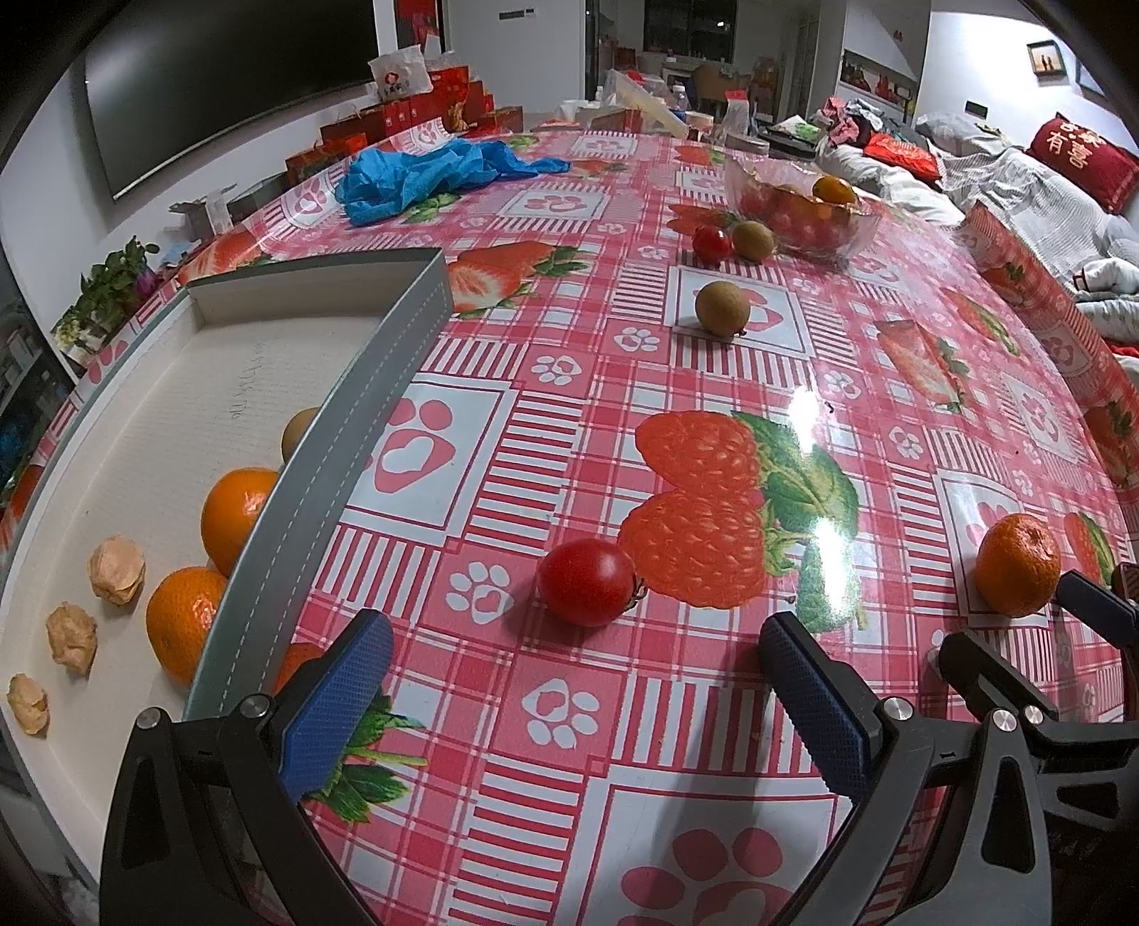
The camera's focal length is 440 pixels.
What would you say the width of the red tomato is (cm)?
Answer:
2.3 cm
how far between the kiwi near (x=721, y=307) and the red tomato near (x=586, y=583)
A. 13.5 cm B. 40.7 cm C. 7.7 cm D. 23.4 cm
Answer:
A. 13.5 cm
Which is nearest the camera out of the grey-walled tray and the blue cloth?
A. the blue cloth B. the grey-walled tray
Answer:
B. the grey-walled tray
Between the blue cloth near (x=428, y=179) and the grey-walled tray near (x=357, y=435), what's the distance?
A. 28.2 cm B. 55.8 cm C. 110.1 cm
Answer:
A. 28.2 cm
